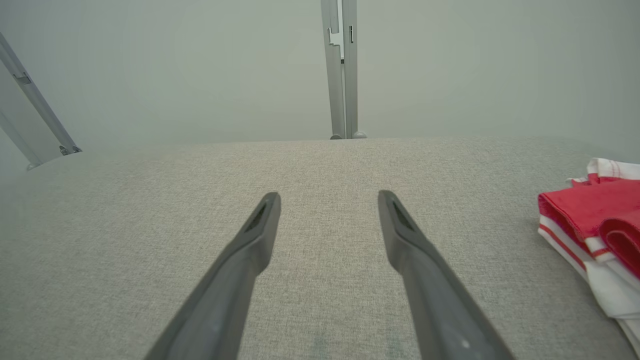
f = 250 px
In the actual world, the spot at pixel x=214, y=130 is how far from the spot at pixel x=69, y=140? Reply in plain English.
The spot at pixel x=214, y=130 and the spot at pixel x=69, y=140 are 60.4 cm apart.
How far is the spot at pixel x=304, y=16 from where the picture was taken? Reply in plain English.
Measured from the camera, the spot at pixel x=304, y=16 is 55.2 cm away.
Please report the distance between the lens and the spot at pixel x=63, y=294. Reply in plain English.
The range from the camera to the spot at pixel x=63, y=294 is 20.7 cm.
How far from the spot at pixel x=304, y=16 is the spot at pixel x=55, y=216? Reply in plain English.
Going straight from the spot at pixel x=55, y=216 to the spot at pixel x=304, y=16 covers 57.2 cm.
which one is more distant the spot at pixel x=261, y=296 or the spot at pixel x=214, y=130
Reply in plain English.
In this photo, of the spot at pixel x=261, y=296 and the spot at pixel x=214, y=130, the more distant one is the spot at pixel x=214, y=130.
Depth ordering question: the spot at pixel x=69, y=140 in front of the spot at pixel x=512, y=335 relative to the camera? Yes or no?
No
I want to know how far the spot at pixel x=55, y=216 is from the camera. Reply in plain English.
Relative to the camera, the spot at pixel x=55, y=216 sits at a depth of 30.0 cm.
